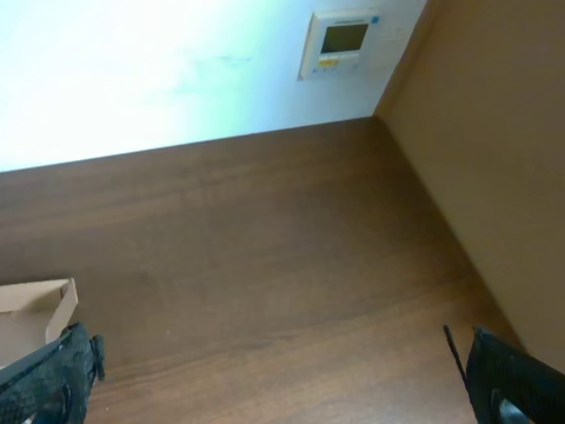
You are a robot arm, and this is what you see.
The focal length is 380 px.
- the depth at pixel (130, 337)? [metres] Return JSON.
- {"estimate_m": 0.556}
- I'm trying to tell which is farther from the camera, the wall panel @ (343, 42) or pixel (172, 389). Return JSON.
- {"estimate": "wall panel @ (343, 42)"}
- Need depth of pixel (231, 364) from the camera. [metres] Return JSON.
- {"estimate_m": 0.557}
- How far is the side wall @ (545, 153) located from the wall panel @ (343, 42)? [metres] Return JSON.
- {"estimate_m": 0.369}
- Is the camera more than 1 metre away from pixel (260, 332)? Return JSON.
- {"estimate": false}
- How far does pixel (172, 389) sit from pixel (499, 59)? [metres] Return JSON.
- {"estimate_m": 0.691}
